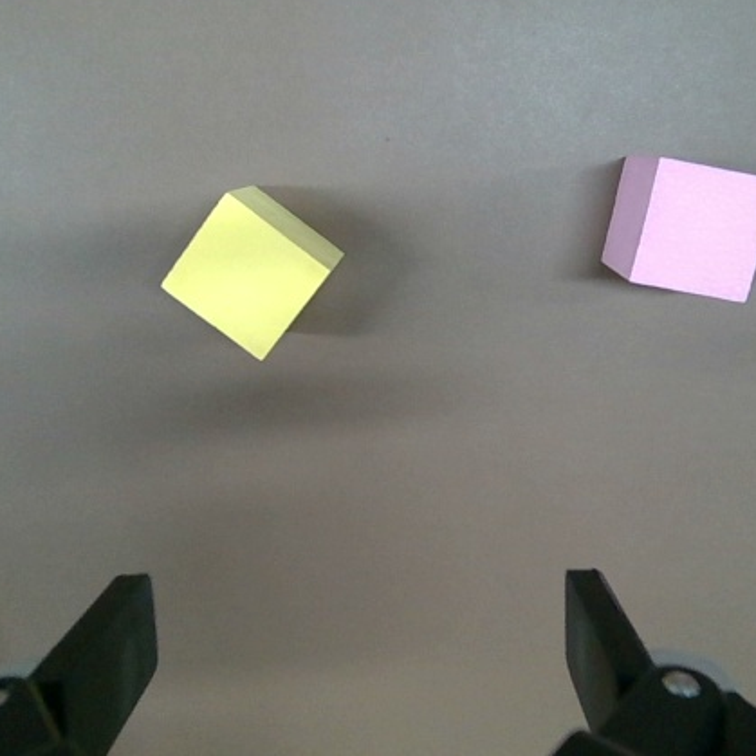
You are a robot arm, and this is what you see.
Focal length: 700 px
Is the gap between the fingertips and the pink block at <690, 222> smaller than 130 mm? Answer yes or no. No
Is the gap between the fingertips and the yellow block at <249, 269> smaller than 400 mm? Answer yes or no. Yes
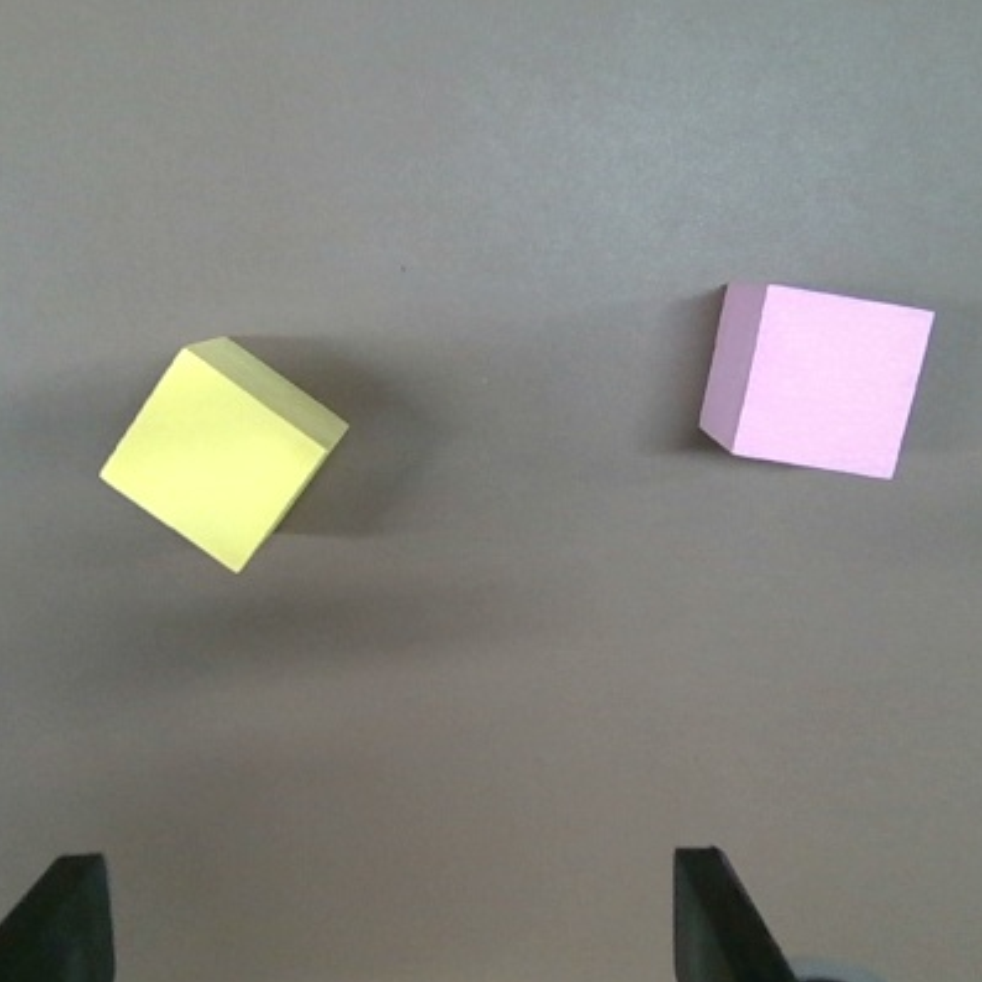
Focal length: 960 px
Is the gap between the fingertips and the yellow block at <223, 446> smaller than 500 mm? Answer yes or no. Yes
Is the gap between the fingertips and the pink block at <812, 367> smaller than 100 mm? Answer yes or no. No
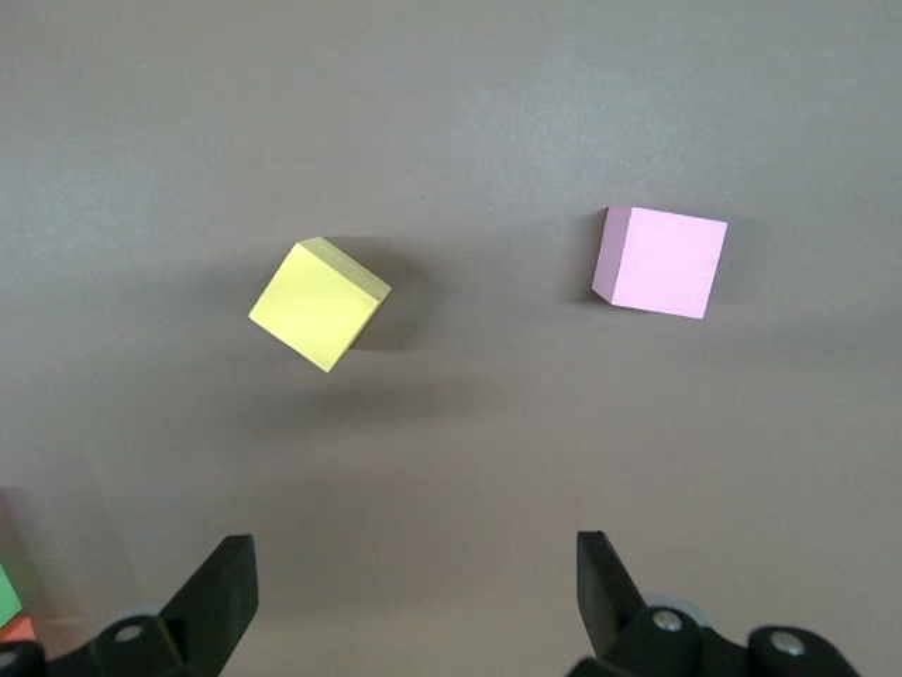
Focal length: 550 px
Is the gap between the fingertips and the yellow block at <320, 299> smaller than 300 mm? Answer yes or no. Yes
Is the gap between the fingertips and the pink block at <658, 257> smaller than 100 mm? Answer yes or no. No
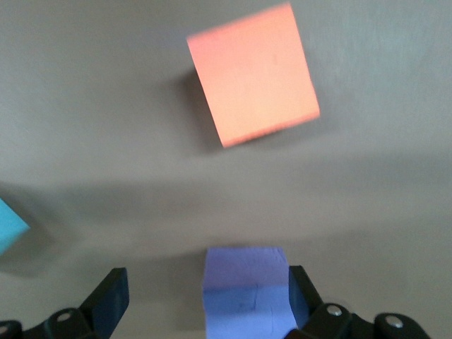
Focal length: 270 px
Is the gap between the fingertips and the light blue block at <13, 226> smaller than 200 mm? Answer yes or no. Yes
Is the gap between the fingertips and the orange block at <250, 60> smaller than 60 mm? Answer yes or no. No
